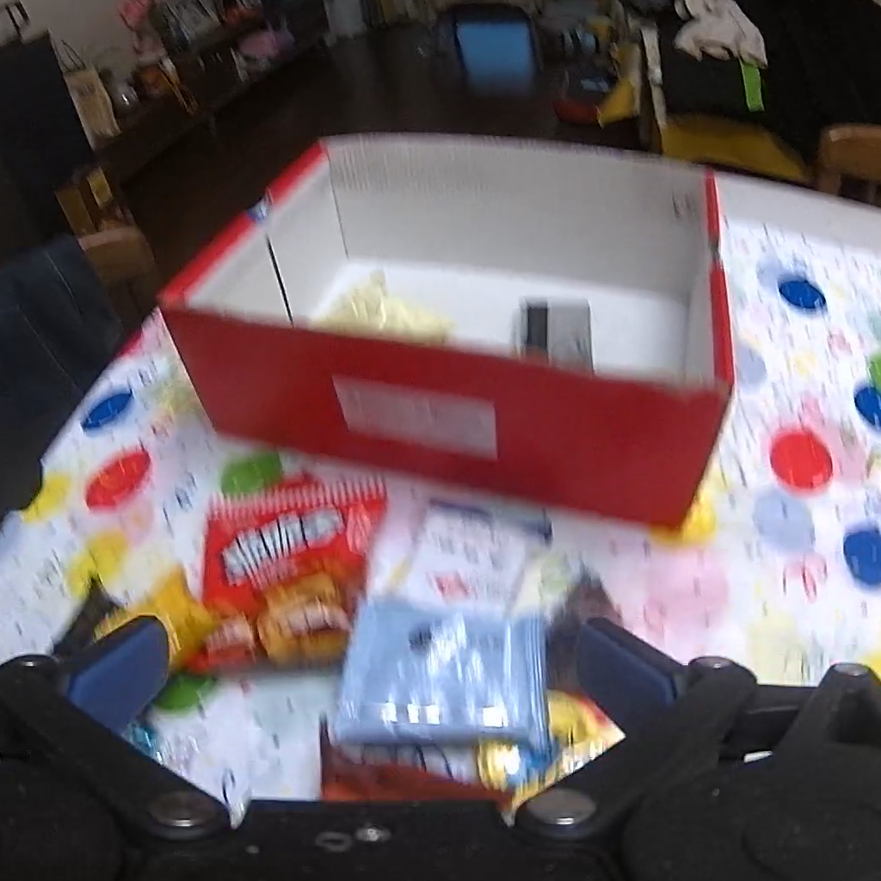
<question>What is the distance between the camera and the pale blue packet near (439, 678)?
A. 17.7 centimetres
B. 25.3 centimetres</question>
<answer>B</answer>
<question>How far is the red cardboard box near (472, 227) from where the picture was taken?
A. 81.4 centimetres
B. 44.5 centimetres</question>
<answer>B</answer>
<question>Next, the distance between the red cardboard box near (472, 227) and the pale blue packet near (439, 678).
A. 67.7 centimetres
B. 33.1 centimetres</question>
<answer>B</answer>
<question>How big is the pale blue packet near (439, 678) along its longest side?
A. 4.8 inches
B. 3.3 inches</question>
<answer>B</answer>
